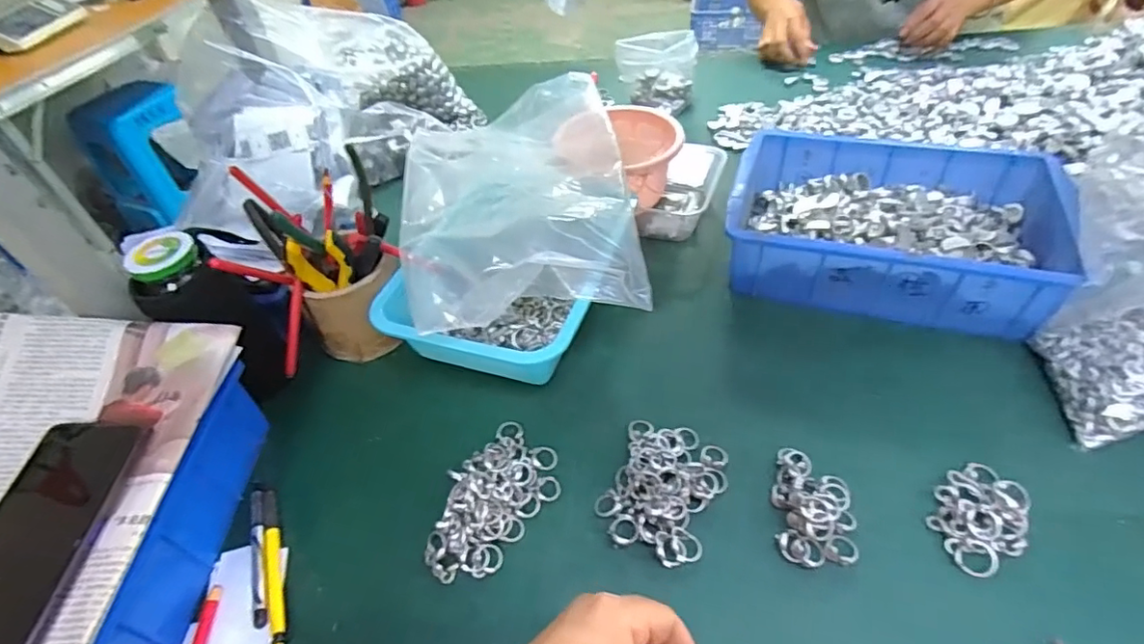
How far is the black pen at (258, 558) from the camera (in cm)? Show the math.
Opposite edges: (256, 487), (259, 629)
True size across the line of sight ≈ 10.9 cm
Size in the image = √((259 − 256)² + (629 − 487)²) = 142 px
Focal length ≈ 560 px
Distance = focal length × true size ÷ size in the image = 560 × 10.9 ÷ 142 = 43.0 cm
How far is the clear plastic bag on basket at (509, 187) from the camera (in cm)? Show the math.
Opposite edges: (566, 73), (565, 299)
True size across the line of sight ≈ 22.4 cm
Size in the image = √((566 − 565)² + (299 − 73)²) = 226 px
Distance = focal length × true size ÷ size in the image = 560 × 22.4 ÷ 226 = 55.5 cm
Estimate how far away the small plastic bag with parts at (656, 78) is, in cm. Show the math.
Opposite edges: (676, 30), (676, 116)
True size across the line of sight ≈ 13.2 cm
Size in the image = 116 − 30 = 86 px
Distance = focal length × true size ÷ size in the image = 560 × 13.2 ÷ 86 = 86.0 cm
